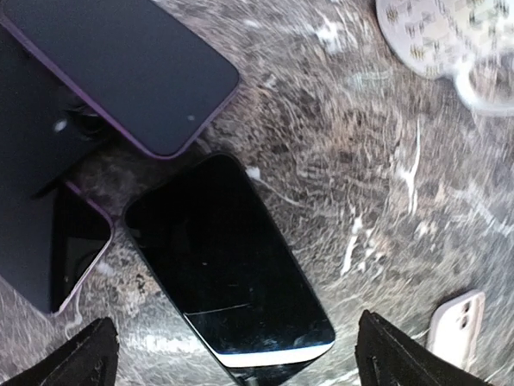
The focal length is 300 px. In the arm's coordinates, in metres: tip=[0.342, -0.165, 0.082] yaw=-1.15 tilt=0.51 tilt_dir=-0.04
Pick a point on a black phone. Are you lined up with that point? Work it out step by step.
Black phone: pixel (206, 235)
Where the gripper would land: (207, 282)
Gap right in the picture ≈ 0.000 m
Gap up in the picture ≈ 0.027 m
Picture right, in the arm's axes = (cos(yaw), sin(yaw)) = (cos(-1.15), sin(-1.15)) = (0.408, -0.913)
Picture up, in the arm's axes = (-sin(yaw), cos(yaw)) = (0.913, 0.408)
Move = gap right * picture right + gap up * picture up = 0.000 * (0.408, -0.913) + 0.027 * (0.913, 0.408) = (0.025, 0.011) m
Target = tip + move = (0.342, -0.165) + (0.025, 0.011) = (0.367, -0.154) m
Length of the move = sqrt(0.025^2 + 0.011^2) = 0.027 m
Lined up (within 0.02 m)? 0.027 >= 0.02, so no
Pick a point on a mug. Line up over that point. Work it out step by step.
Mug: pixel (446, 21)
Where the gripper would land: (207, 282)
Gap right in the picture ≈ 0.136 m
Gap up in the picture ≈ 0.150 m
Picture right, in the arm's axes = (cos(yaw), sin(yaw)) = (cos(-1.15), sin(-1.15)) = (0.408, -0.913)
Picture up, in the arm's axes = (-sin(yaw), cos(yaw)) = (0.913, 0.408)
Move = gap right * picture right + gap up * picture up = 0.136 * (0.408, -0.913) + 0.150 * (0.913, 0.408) = (0.192, -0.063) m
Target = tip + move = (0.342, -0.165) + (0.192, -0.063) = (0.534, -0.228) m
Length of the move = sqrt(0.192^2 + (-0.063)^2) = 0.202 m
Lined up already (within 0.02 m)? 0.202 >= 0.02, so no
